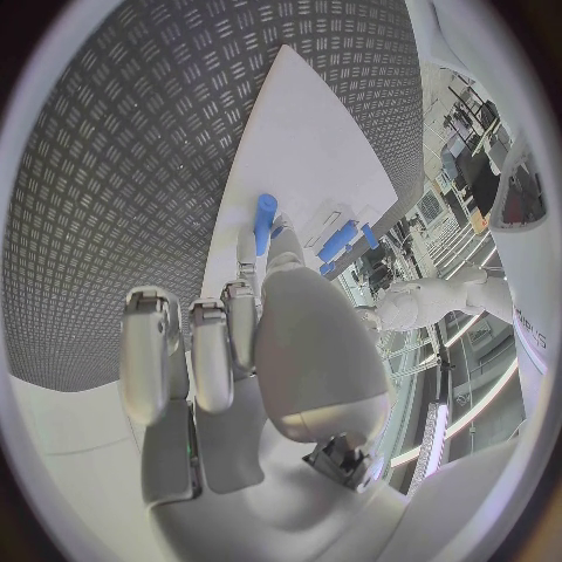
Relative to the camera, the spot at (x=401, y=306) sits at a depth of 12.8 inches.
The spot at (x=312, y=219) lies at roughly 6.9 inches from the camera.
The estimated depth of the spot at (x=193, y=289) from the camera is 6.8 inches.
